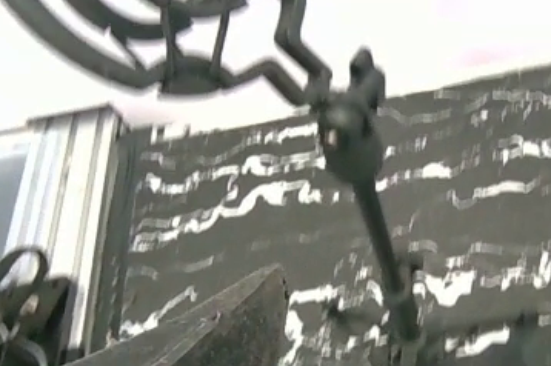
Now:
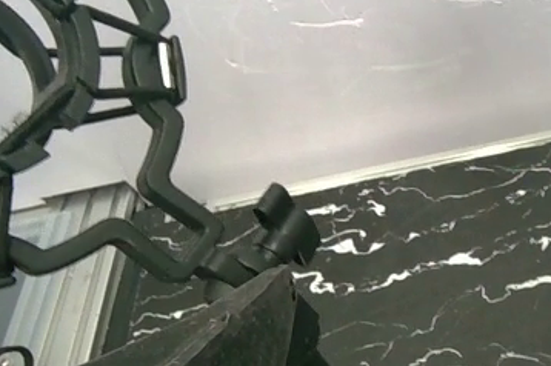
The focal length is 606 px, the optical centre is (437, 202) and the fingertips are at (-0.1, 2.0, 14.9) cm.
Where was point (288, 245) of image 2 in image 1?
[369, 95]
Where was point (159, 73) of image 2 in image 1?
out of view
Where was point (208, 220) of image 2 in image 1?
[322, 66]
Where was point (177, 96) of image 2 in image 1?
out of view
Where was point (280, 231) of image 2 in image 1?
[363, 84]
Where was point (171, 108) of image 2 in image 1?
out of view
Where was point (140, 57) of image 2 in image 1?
out of view
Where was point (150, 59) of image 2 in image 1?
out of view
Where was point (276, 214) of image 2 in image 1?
[364, 69]
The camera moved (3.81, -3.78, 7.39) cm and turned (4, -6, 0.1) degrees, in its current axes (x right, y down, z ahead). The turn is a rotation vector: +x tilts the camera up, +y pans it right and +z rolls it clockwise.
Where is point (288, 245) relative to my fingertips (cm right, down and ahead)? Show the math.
Same point in image 1: (369, 95)
Lens distortion: small
Corrected for the turn = (369, 95) rotated by (-4, 6, -0.1) degrees = (433, 139)
Parallax in x = 433 - 288 = 145 px
Pixels from centre = 433 - 437 = -4 px
Depth = (focal length · move right - pixels from centre · move ahead) / parallax = (606 · 3.81 - (-4) · 7.39) / 145 = (2308.86 - (-29.56)) / 145 = 2338.42 / 145 = 16.1 cm
Right of the camera = (x - centre x) · depth / focal length = (288 - 437) · 16.1 / 606 = -4.0 cm
Down from the camera = (y - centre y) · depth / focal length = (245 - 202) · 16.1 / 606 = 1.1 cm
From the fingertips = (right, down, depth) - fingertips = (-4.0, 1.1, 16.1) - (-0.1, 2.0, 14.9) = (-3.9, -0.9, 1.2) cm
Is that point where the fingertips would close? maybe
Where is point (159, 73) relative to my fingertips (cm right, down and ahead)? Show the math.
Same point in image 1: out of view, so can't triangulate
Depth ≈ 14.7 cm
Right of the camera = (x - centre x) · depth / focal length = (159 - 437) · 14.7 / 606 = -6.7 cm
Down from the camera = (y - centre y) · depth / focal length = (73 - 202) · 14.7 / 606 = -3.1 cm
From the fingertips = (right, down, depth) - fingertips = (-6.7, -3.1, 14.7) - (-0.1, 2.0, 14.9) = (-6.6, -5.1, -0.2) cm
Is that point where the fingertips would close? no
